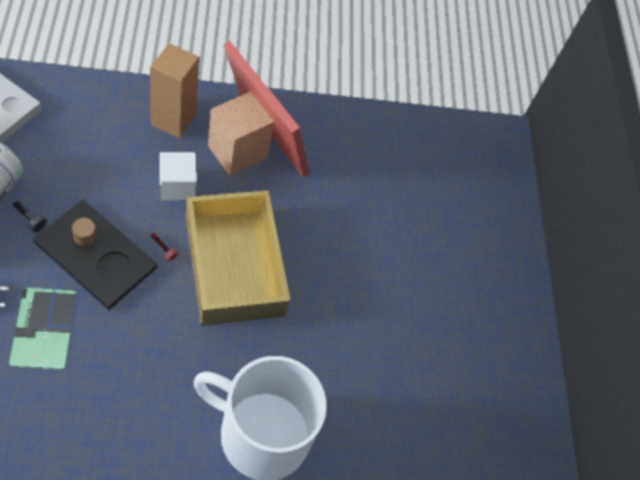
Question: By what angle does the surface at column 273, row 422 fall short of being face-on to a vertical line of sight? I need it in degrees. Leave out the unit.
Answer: 0

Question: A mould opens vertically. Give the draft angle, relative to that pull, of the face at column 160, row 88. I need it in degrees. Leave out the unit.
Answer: 0

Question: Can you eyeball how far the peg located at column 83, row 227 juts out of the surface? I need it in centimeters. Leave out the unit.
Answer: 1.9

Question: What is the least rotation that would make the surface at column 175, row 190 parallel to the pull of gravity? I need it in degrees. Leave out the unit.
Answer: 0

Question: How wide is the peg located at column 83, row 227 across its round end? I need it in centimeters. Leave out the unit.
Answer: 2.3

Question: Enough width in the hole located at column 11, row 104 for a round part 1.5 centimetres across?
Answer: Yep

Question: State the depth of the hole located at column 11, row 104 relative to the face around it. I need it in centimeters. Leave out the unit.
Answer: 0.5

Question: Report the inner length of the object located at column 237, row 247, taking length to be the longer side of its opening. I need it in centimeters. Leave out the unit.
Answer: 12.4

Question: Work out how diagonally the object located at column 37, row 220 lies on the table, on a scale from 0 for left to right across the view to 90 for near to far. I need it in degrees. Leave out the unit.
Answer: 40

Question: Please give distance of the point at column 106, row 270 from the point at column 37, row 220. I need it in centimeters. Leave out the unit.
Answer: 9.3

